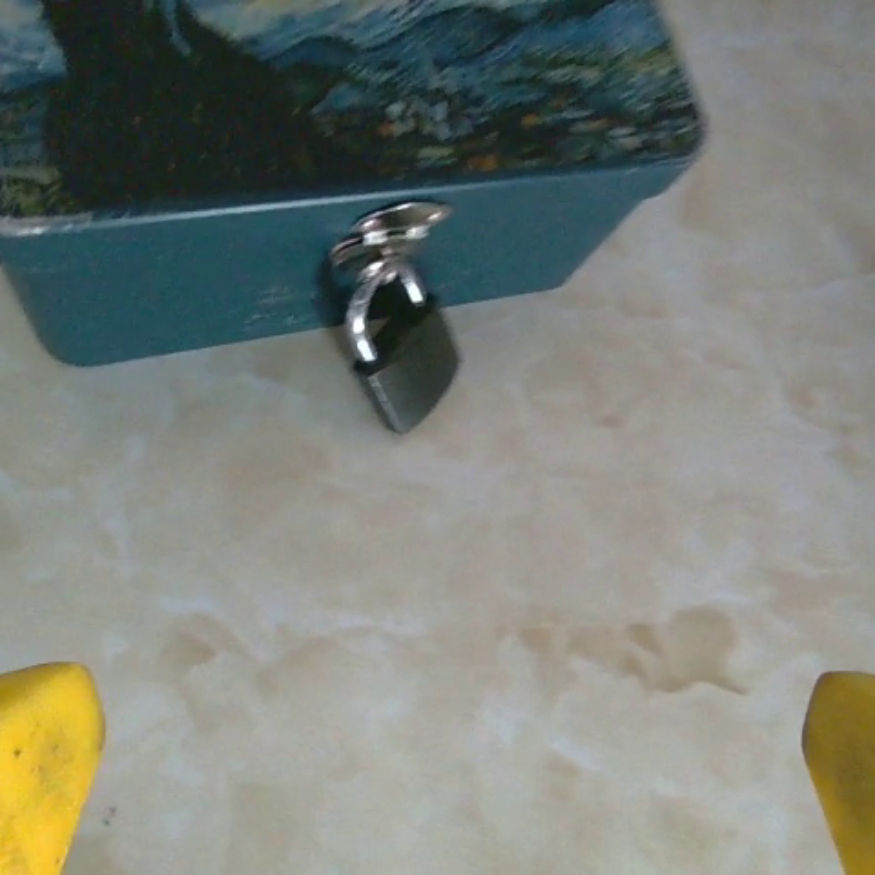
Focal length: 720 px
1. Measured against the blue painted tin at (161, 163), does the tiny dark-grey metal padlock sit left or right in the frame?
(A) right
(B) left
A
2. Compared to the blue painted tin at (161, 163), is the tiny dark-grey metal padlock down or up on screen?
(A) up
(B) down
B
